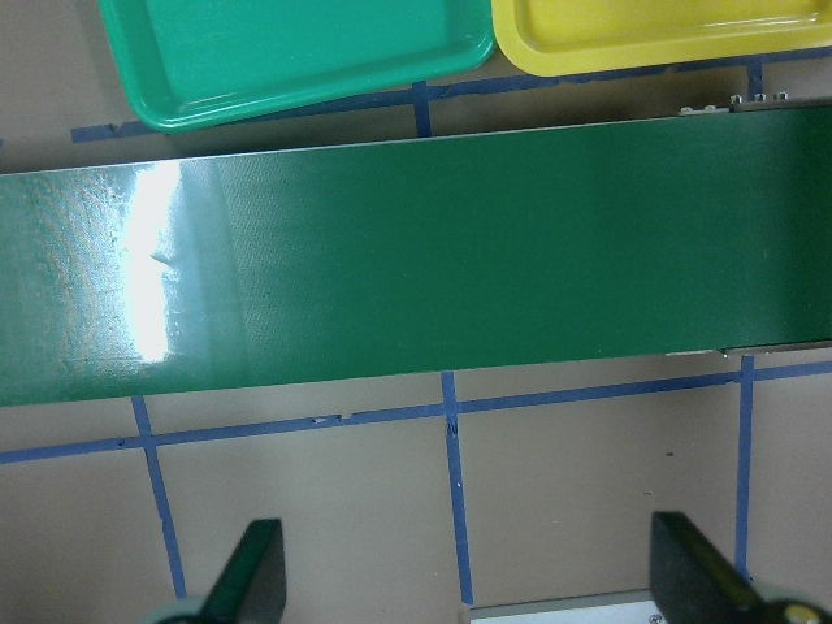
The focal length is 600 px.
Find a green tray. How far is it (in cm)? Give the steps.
Location: (200, 64)
Edge pixels: (118, 66), (476, 66)
Apparent size = 476 - 118 = 358 px
True size ≈ 23.4 cm
Distance = focal length × true size / apparent size = 600 × 23.4 / 358 = 39.2 cm
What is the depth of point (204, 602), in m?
0.112
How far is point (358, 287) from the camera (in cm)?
38.5
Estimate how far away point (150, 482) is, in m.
0.497
